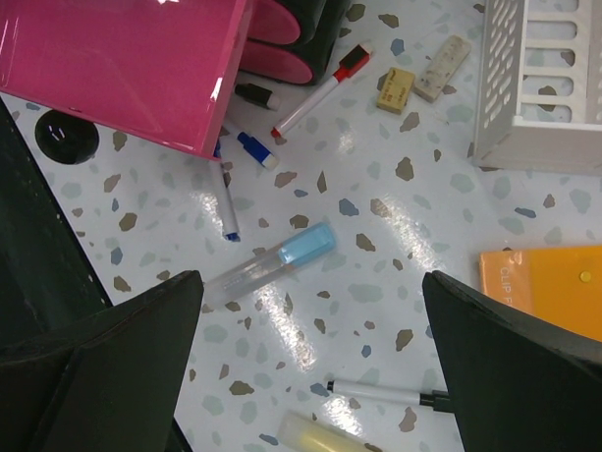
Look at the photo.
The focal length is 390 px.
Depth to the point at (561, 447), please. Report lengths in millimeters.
around 66 millimeters
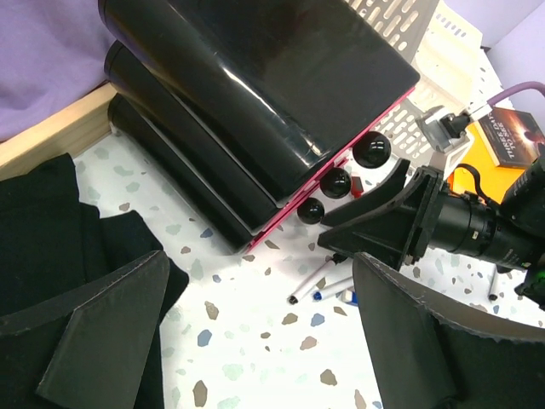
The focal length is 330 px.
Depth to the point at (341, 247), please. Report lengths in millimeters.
around 320 millimeters
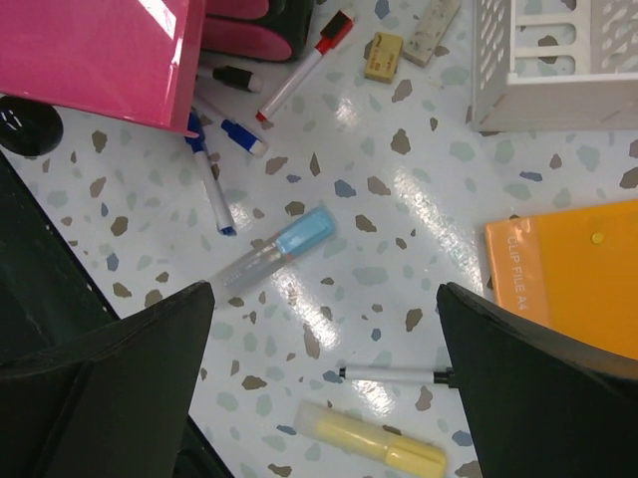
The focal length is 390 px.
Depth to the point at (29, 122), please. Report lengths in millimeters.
around 200 millimeters
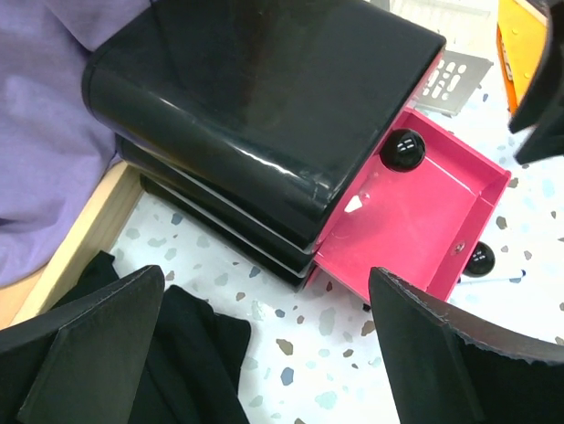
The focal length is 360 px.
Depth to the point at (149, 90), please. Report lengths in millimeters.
around 224 millimeters
